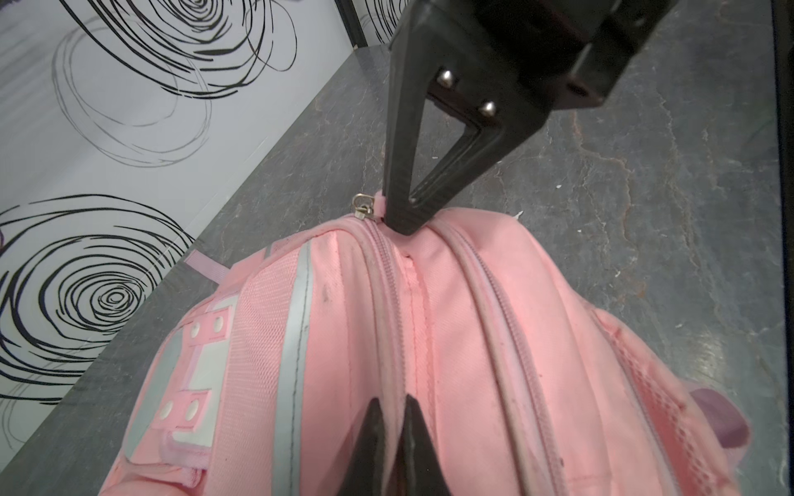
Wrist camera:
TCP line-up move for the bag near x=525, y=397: Right 4.5 cm / up 0.5 cm
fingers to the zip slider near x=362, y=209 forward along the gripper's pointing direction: 8.0 cm
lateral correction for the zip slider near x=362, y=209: Left
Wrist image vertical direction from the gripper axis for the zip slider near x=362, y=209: Up
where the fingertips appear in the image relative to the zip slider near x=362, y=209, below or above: Below
